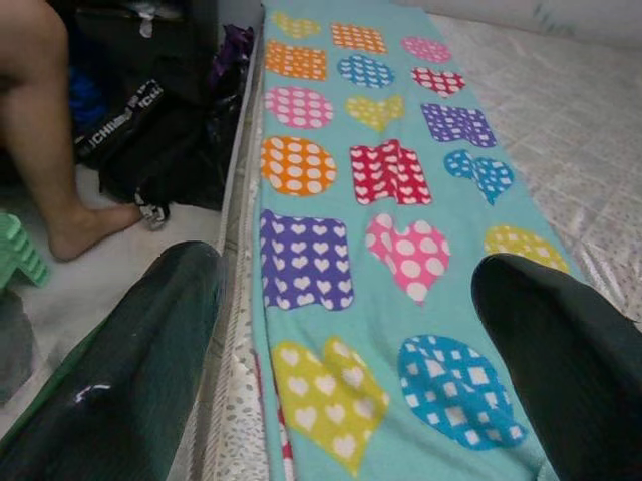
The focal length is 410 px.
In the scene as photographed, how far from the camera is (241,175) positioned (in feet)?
2.00

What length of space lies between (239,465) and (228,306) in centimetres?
16.8

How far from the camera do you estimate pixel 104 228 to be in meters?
0.93

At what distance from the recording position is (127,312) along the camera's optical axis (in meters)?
0.07

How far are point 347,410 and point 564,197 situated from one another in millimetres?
553

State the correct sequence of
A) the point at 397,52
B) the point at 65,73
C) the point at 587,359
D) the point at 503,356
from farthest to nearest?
1. the point at 397,52
2. the point at 65,73
3. the point at 503,356
4. the point at 587,359

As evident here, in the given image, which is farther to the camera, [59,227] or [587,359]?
[59,227]

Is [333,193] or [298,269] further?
[333,193]

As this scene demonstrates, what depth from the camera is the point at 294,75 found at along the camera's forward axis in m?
0.81

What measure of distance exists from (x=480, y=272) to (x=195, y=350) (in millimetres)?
68

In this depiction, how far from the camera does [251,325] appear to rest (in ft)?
1.41

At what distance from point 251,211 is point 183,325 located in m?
0.48

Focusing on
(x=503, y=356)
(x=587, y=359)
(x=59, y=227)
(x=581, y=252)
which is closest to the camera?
(x=587, y=359)

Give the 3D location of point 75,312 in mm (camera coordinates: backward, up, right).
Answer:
(-853, -150, -521)

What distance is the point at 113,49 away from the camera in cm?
98.6

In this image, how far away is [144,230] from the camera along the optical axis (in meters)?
1.01

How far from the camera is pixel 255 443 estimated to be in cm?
35.9

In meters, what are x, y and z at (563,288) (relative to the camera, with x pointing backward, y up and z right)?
(-0.076, -0.009, 0.044)

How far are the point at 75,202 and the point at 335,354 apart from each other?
2.365ft

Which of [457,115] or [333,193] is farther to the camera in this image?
[457,115]

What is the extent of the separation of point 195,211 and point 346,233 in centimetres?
66.0

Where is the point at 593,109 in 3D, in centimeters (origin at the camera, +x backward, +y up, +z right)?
(-97.9, 31.5, 64.5)

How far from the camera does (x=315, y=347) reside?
42.0 cm
